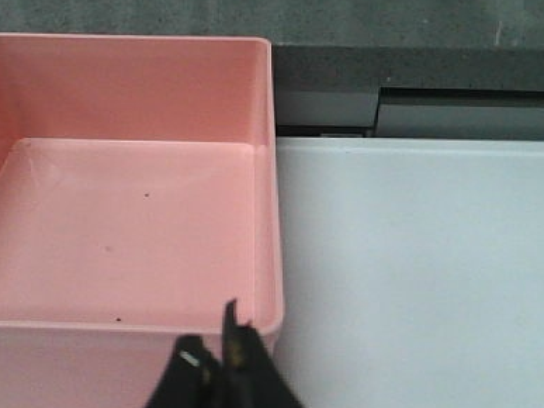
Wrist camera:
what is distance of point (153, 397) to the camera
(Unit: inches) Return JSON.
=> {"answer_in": 3.6}
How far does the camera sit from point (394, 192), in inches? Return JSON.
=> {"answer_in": 23.2}
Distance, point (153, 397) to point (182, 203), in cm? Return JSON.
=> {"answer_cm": 46.8}
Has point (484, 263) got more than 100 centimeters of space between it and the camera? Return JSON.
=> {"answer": false}
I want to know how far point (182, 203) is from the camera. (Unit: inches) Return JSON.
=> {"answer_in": 21.8}
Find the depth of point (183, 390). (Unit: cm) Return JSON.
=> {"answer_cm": 9.2}
